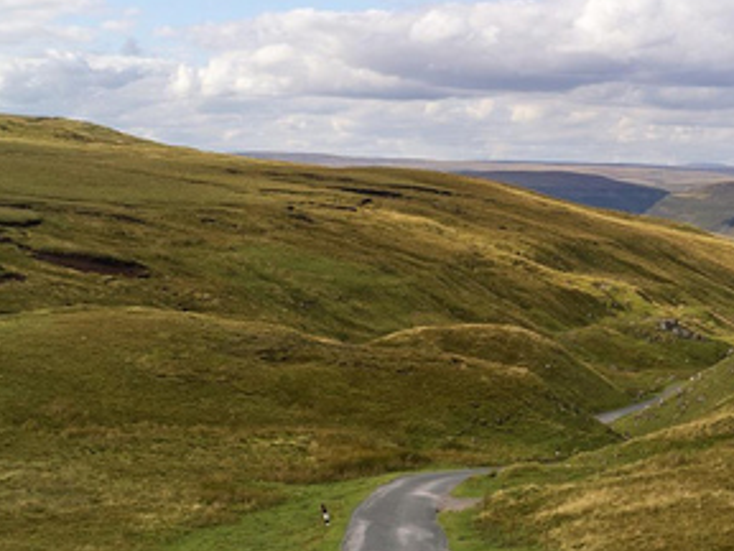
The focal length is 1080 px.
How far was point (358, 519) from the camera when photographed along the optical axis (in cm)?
5759

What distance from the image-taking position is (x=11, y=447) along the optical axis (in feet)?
249

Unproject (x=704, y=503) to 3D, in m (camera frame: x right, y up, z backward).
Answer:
(15.32, -10.44, -46.90)

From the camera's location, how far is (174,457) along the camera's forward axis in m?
75.3

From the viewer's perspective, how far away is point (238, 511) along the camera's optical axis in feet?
207

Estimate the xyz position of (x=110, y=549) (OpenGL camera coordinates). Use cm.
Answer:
(-1218, -1358, -5575)

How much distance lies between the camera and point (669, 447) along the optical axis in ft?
221

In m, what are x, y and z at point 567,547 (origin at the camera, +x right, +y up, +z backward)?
(8.61, -11.82, -45.52)

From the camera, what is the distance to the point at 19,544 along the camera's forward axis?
56999 mm

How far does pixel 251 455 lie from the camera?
76.7 meters

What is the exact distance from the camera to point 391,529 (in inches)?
2146

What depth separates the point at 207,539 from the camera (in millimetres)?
57701

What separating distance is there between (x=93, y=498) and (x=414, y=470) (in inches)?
845
